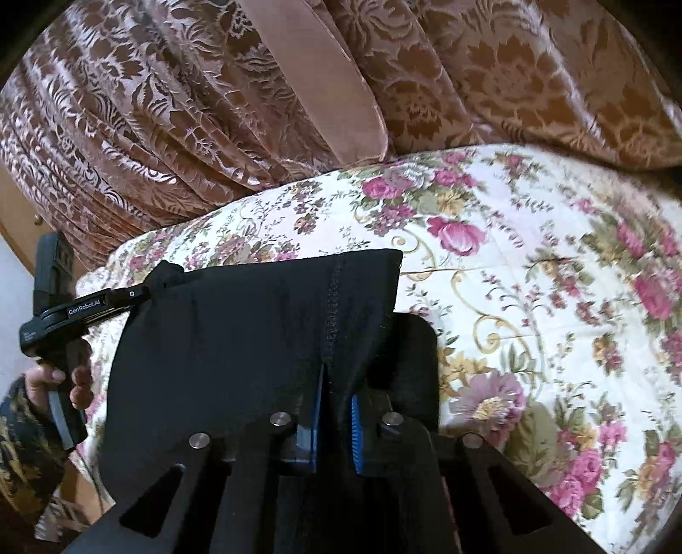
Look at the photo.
Input: How far back from the lens is pixel (211, 145)?
Output: 0.41 meters
Input: What is the depth value of pixel (443, 172)?
Output: 0.32 meters
Input: What's the 3D distance pixel (246, 211) to pixel (211, 145)?
Output: 0.17 meters
